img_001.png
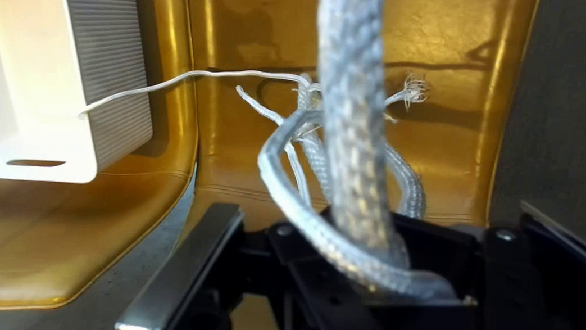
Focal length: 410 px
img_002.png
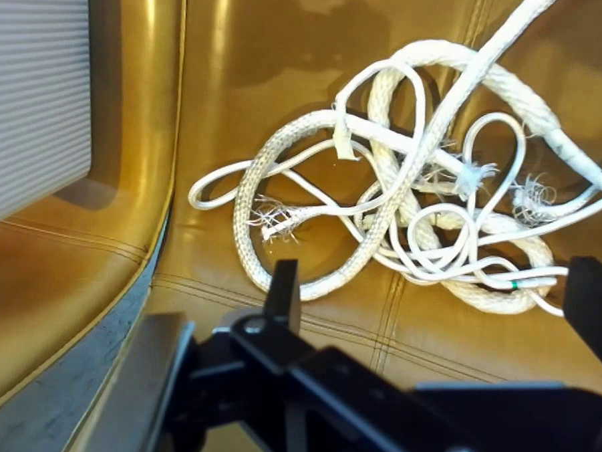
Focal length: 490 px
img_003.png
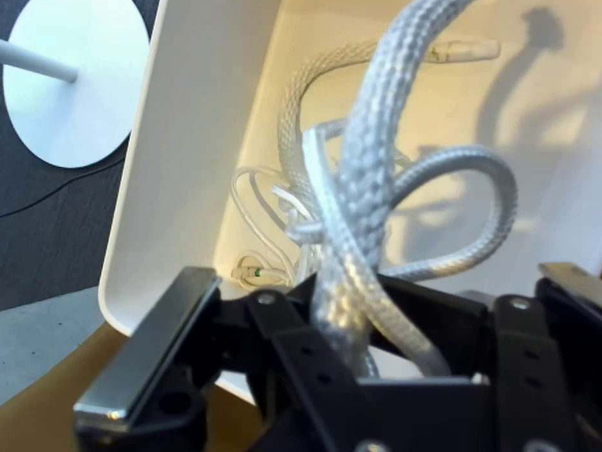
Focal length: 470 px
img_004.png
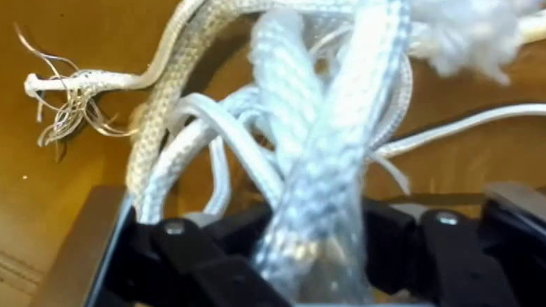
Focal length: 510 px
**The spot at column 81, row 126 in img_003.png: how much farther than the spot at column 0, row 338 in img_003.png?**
The spot at column 81, row 126 in img_003.png is farther by 787 mm.

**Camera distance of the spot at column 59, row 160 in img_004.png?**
I'd say 284 mm.

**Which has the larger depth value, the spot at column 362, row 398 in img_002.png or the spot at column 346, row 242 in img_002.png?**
The spot at column 346, row 242 in img_002.png, by depth.

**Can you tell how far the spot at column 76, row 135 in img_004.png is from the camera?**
Roughly 282 mm from the viewpoint.

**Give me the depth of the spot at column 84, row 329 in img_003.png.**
735 mm or so.

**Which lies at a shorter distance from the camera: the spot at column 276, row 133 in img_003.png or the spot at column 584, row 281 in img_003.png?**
the spot at column 584, row 281 in img_003.png

